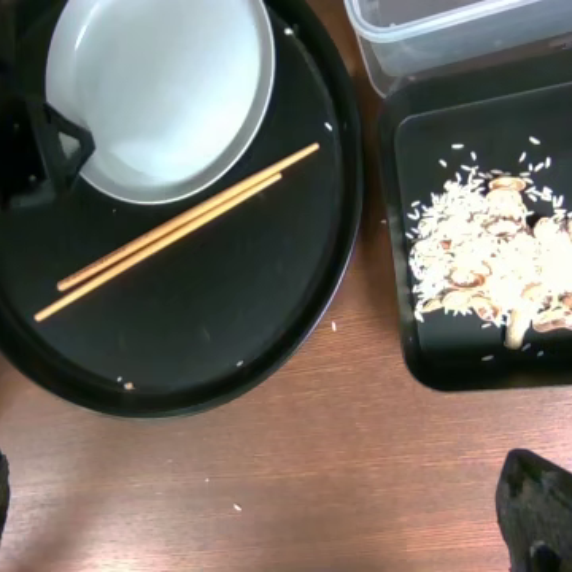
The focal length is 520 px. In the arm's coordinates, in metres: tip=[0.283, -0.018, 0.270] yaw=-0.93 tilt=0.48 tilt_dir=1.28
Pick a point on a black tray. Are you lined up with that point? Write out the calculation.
Black tray: pixel (548, 97)
Where the gripper would land: (370, 317)
Offset right in the image ≈ 0.108 m
Offset up in the image ≈ 0.141 m
Image right, in the arm's axes = (cos(yaw), sin(yaw)) = (cos(-0.93), sin(-0.93)) = (0.598, -0.802)
Image up, in the arm's axes = (-sin(yaw), cos(yaw)) = (0.802, 0.598)
Move = offset right × image right + offset up × image up = 0.108 × (0.598, -0.802) + 0.141 × (0.802, 0.598) = (0.178, -0.002) m
New position = tip + move = (0.283, -0.018) + (0.178, -0.002) = (0.461, -0.020) m
Distance to move = √(0.178² + (-0.002)²) = 0.178 m
Lined up (within 0.02 m)? 0.178 ≥ 0.02, so no
